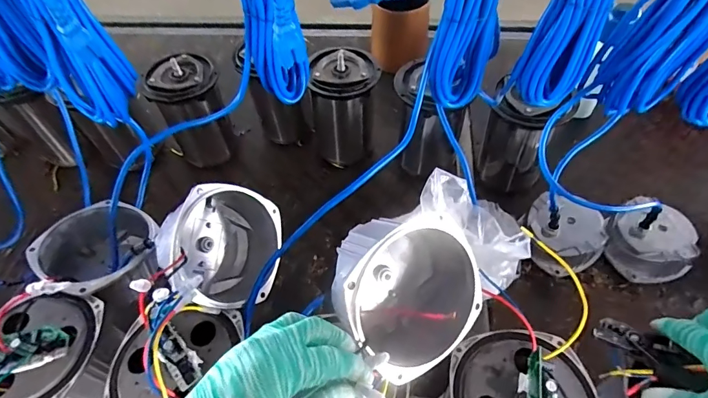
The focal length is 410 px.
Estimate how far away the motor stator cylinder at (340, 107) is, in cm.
81.5
